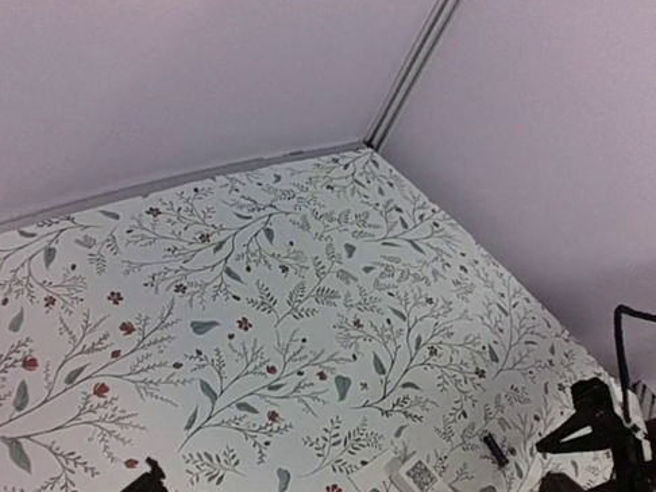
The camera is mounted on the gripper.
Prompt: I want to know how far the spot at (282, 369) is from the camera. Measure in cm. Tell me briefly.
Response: Its depth is about 46.4 cm.

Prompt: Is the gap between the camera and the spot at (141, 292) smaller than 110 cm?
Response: Yep.

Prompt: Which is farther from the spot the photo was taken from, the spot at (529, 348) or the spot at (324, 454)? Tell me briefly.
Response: The more distant is the spot at (529, 348).

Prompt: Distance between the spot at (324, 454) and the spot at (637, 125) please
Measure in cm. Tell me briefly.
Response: ~67.6 cm

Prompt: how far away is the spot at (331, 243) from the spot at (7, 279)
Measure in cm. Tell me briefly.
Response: About 42.0 cm.

